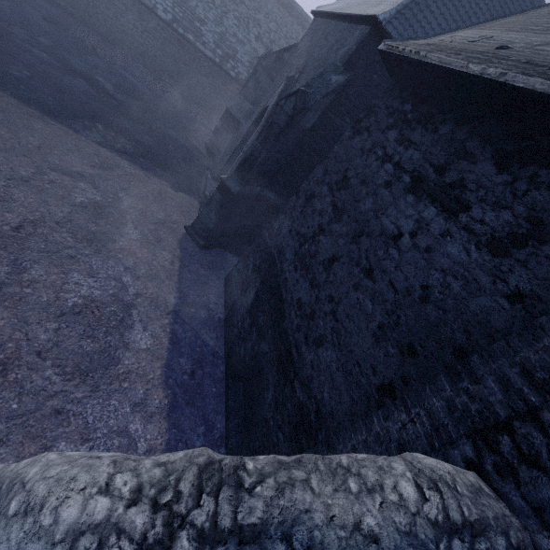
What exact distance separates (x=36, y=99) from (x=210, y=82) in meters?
12.9

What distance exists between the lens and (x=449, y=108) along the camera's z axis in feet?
14.7

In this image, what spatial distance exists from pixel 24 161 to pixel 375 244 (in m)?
8.72

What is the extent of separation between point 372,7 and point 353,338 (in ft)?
30.0

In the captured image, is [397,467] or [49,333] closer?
[397,467]

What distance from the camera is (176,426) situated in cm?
568

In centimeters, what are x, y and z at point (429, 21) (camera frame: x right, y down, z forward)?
(411, -676, 767)

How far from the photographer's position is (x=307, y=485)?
1.67 metres

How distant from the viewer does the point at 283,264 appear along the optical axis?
6743 millimetres

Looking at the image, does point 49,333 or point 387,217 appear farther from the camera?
point 49,333

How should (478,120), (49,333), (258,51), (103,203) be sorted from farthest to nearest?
(258,51), (103,203), (49,333), (478,120)

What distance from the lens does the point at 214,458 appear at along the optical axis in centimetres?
181

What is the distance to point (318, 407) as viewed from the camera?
172 inches

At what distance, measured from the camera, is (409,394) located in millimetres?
2615

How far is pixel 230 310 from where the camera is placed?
26.9 feet

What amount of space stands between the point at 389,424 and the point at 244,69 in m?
23.2

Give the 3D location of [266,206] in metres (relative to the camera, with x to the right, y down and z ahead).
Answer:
(-0.26, -2.25, 9.75)

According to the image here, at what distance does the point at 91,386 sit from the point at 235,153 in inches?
408

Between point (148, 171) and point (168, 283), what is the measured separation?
5315mm

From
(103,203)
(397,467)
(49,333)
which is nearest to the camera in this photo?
(397,467)

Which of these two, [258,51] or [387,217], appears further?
[258,51]

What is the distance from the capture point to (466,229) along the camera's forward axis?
348 cm

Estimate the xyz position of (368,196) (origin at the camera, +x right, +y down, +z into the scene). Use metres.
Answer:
(1.67, -1.40, 5.24)
